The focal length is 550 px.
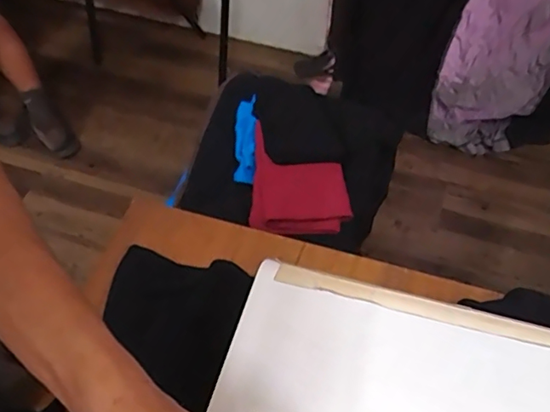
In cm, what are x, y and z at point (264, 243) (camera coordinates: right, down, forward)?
(-1.4, 5.0, 73.2)

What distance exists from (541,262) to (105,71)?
1.684 m

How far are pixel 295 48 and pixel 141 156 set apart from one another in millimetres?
751

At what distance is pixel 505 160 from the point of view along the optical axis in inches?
76.53

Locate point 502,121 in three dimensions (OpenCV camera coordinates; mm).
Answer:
(860, -320, 2053)

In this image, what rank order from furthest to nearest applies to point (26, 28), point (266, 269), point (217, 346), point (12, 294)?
point (26, 28), point (217, 346), point (266, 269), point (12, 294)

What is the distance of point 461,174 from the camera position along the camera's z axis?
6.163ft

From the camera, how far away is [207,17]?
82.71 inches

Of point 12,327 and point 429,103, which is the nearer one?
point 12,327

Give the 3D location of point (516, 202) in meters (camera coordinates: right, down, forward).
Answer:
(0.821, -0.013, 1.858)

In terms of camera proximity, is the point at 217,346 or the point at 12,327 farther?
the point at 217,346

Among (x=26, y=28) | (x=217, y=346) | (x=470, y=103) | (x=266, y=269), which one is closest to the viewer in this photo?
(x=266, y=269)

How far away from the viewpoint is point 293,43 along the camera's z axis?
7.059 feet

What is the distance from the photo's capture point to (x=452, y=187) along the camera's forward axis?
1.861 meters

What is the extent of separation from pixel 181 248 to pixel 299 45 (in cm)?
159.8

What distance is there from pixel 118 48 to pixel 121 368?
79.95 inches

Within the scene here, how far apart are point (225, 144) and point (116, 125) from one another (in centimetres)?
91.9

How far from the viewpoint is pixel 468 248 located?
68.49 inches

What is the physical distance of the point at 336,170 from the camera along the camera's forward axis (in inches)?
40.62

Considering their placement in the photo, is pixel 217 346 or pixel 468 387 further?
pixel 217 346

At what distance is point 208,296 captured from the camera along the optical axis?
0.703 meters

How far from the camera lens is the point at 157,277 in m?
0.718

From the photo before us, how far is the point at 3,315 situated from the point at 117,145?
1.642 metres
